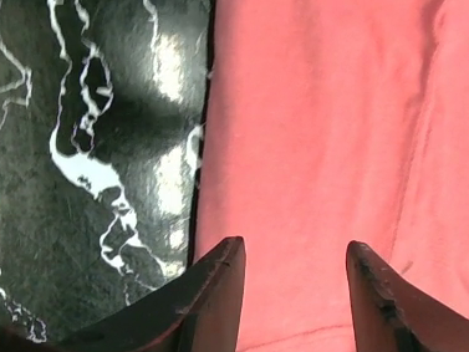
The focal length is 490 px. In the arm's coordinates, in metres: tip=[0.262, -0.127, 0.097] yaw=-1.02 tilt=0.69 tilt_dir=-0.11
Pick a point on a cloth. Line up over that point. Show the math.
Cloth: pixel (403, 27)
Where the gripper would land: (210, 173)
Offset right in the image ≈ 0.099 m
Offset up in the image ≈ 0.064 m
Image right, in the arm's axes = (cos(yaw), sin(yaw)) = (cos(-1.02), sin(-1.02)) = (0.523, -0.852)
Image up, in the arm's axes = (-sin(yaw), cos(yaw)) = (0.852, 0.523)
Move = offset right * image right + offset up * image up = 0.099 * (0.523, -0.852) + 0.064 * (0.852, 0.523) = (0.106, -0.051) m
New position = tip + move = (0.262, -0.127) + (0.106, -0.051) = (0.368, -0.178) m
Distance to move = sqrt(0.106^2 + (-0.051)^2) = 0.118 m
Already lined up (within 0.02 m)? 0.118 >= 0.02, so no
